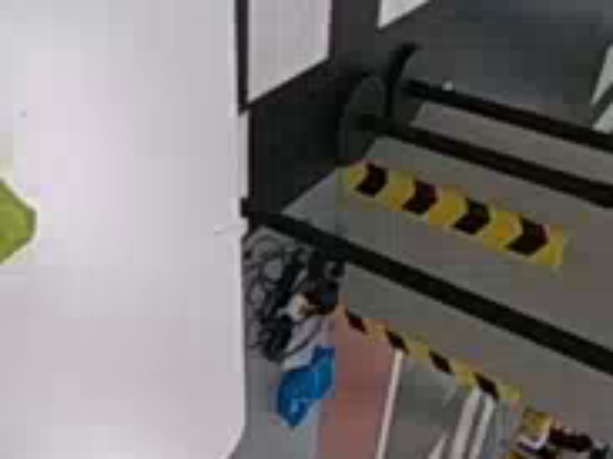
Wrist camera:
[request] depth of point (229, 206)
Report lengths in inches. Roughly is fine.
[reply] 25
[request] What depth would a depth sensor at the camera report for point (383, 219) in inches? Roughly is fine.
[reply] 104
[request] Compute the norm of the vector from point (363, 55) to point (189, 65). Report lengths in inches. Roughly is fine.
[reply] 79
